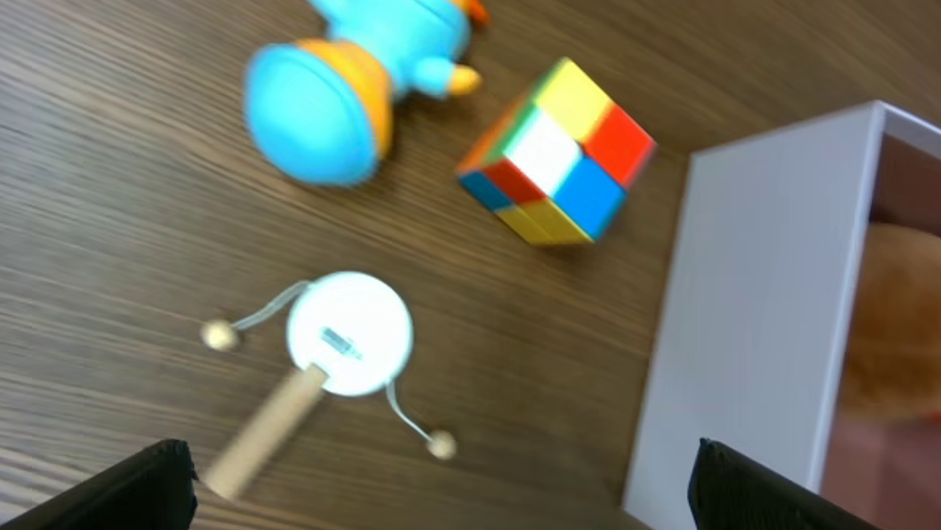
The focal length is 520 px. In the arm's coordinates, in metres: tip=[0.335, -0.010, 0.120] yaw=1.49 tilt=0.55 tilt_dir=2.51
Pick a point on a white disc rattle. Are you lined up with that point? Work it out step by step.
White disc rattle: pixel (349, 326)
Going straight down, the gripper lands at: (347, 366)
Error right in the picture: about 0.001 m
Error up in the picture: about 0.016 m
Picture right, in the arm's axes = (cos(yaw), sin(yaw)) = (cos(1.49), sin(1.49)) = (0.081, 0.997)
Picture up, in the arm's axes = (-sin(yaw), cos(yaw)) = (-0.997, 0.081)
Move = error right * picture right + error up * picture up = 0.001 * (0.081, 0.997) + 0.016 * (-0.997, 0.081) = (-0.016, 0.002) m
New position = tip + move = (0.335, -0.010) + (-0.016, 0.002) = (0.319, -0.008) m
Distance to move = sqrt((-0.016)^2 + 0.002^2) = 0.016 m
Lined up (within 0.02 m)? 0.016 < 0.02, so yes
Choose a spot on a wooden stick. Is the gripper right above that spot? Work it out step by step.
Wooden stick: pixel (280, 415)
Going straight down, the gripper lands at: (347, 366)
Error right in the picture: about -0.026 m
Error up in the picture: about -0.017 m
Picture right, in the arm's axes = (cos(yaw), sin(yaw)) = (cos(1.49), sin(1.49)) = (0.081, 0.997)
Picture up, in the arm's axes = (-sin(yaw), cos(yaw)) = (-0.997, 0.081)
Move = error right * picture right + error up * picture up = -0.026 * (0.081, 0.997) + (-0.017) * (-0.997, 0.081) = (0.015, -0.027) m
New position = tip + move = (0.335, -0.010) + (0.015, -0.027) = (0.350, -0.037) m
Distance to move = sqrt(0.015^2 + (-0.027)^2) = 0.031 m
Lined up (within 0.02 m)? 0.031 >= 0.02, so no
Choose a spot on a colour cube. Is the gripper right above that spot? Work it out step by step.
Colour cube: pixel (551, 166)
Going straight down, the gripper lands at: (347, 366)
Error right in the picture: about 0.069 m
Error up in the picture: about 0.079 m
Picture right, in the arm's axes = (cos(yaw), sin(yaw)) = (cos(1.49), sin(1.49)) = (0.081, 0.997)
Picture up, in the arm's axes = (-sin(yaw), cos(yaw)) = (-0.997, 0.081)
Move = error right * picture right + error up * picture up = 0.069 * (0.081, 0.997) + 0.079 * (-0.997, 0.081) = (-0.073, 0.075) m
New position = tip + move = (0.335, -0.010) + (-0.073, 0.075) = (0.262, 0.065) m
Distance to move = sqrt((-0.073)^2 + 0.075^2) = 0.105 m
Lined up (within 0.02 m)? 0.105 >= 0.02, so no
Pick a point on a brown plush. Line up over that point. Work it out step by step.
Brown plush: pixel (898, 386)
Going straight down, the gripper lands at: (347, 366)
Error right in the picture: about 0.222 m
Error up in the picture: about -0.007 m
Picture right, in the arm's axes = (cos(yaw), sin(yaw)) = (cos(1.49), sin(1.49)) = (0.081, 0.997)
Picture up, in the arm's axes = (-sin(yaw), cos(yaw)) = (-0.997, 0.081)
Move = error right * picture right + error up * picture up = 0.222 * (0.081, 0.997) + (-0.007) * (-0.997, 0.081) = (0.025, 0.221) m
New position = tip + move = (0.335, -0.010) + (0.025, 0.221) = (0.360, 0.211) m
Distance to move = sqrt(0.025^2 + 0.221^2) = 0.222 m
Already lined up (within 0.02 m)? 0.222 >= 0.02, so no
